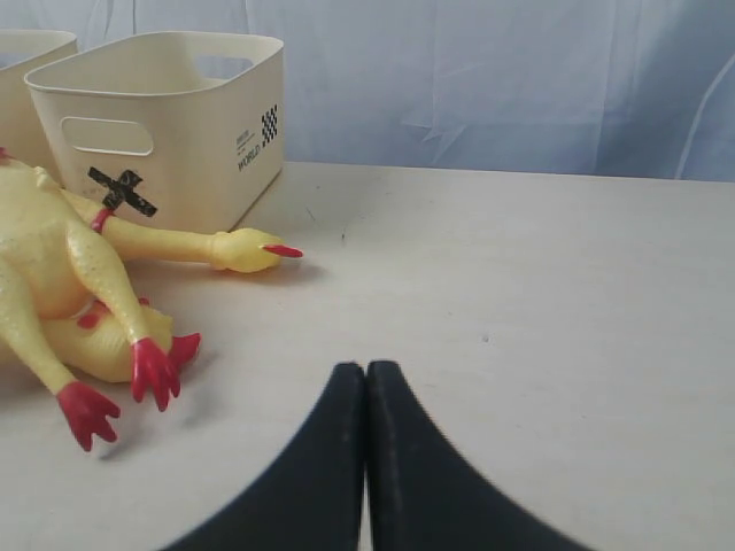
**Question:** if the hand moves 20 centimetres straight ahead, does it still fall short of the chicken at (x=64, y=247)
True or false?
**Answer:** True.

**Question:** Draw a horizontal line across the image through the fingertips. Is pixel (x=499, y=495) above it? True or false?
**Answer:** False.

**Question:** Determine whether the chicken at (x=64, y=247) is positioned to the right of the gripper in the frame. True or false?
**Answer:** False.

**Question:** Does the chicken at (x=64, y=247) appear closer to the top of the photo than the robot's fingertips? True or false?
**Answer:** True.

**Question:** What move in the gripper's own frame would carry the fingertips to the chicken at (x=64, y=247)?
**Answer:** Left by 18.9 centimetres, down by 5.3 centimetres and forward by 24.4 centimetres.

